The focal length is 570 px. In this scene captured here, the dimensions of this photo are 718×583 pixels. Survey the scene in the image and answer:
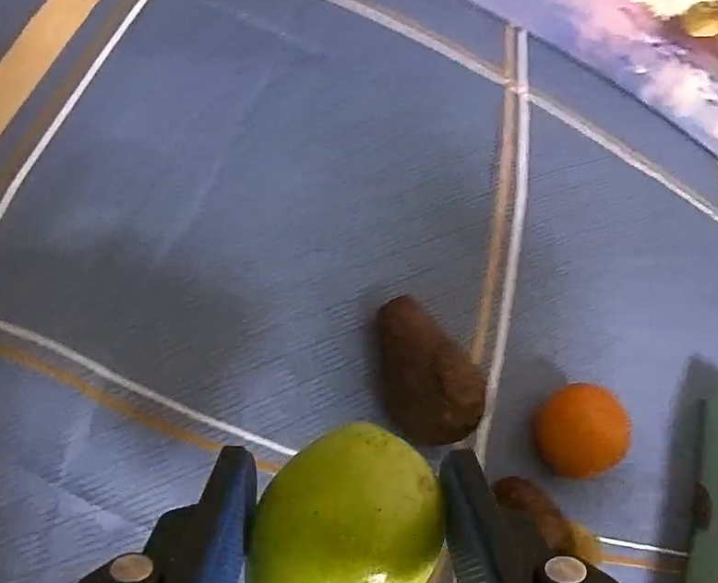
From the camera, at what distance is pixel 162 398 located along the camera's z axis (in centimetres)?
17.6

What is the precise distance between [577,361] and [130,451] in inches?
7.42

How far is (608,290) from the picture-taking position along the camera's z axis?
10.41 inches

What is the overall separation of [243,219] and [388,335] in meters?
0.070

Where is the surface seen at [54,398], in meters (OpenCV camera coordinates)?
(-0.098, 0.034, 0.162)

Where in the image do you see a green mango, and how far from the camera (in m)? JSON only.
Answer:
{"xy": [346, 551], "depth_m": 0.091}

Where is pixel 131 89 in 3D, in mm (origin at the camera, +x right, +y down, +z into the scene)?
(-95, -86, 214)

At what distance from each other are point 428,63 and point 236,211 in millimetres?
143

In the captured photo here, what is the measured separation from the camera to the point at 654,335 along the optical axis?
266mm

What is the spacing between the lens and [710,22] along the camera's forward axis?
297 millimetres

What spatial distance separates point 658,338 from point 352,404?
0.174 metres

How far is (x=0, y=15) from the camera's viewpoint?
20.7 cm

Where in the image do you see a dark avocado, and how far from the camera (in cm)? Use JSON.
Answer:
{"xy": [429, 374], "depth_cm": 18.7}

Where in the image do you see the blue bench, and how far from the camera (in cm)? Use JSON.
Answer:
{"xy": [55, 217], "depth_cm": 18.4}

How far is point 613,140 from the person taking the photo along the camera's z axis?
0.319 meters

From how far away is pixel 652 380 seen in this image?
25.5 cm

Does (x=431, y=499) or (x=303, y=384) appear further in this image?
(x=303, y=384)

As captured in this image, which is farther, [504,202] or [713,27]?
[713,27]

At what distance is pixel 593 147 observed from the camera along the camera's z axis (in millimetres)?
306

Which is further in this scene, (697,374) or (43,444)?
(697,374)

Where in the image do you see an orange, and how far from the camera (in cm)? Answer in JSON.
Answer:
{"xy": [581, 431], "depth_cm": 19.8}
